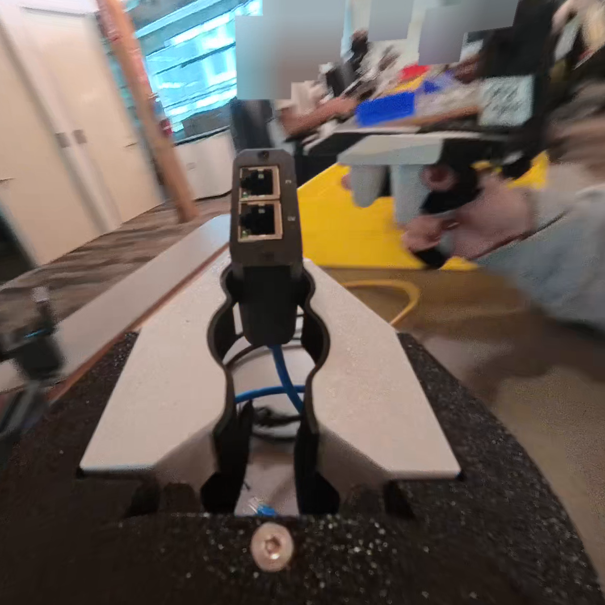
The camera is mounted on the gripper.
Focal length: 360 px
Depth of point (392, 403) from the viewer? Answer: around 0.08 m
depth from camera for point (578, 142) Answer: around 3.14 m
What is the distance between point (536, 244) and point (590, 49), measured point to point? Answer: around 3.94 m
Give the depth of point (536, 244) relative to the camera. Answer: around 0.29 m
From where the camera stands, is point (70, 110) or point (14, 315) closer? Answer: point (14, 315)
Would you say point (466, 380) lies more than 0.1 m from where the camera is? Answer: yes
Where along the depth axis is point (590, 49), counting from the camera? Answer: around 3.04 m
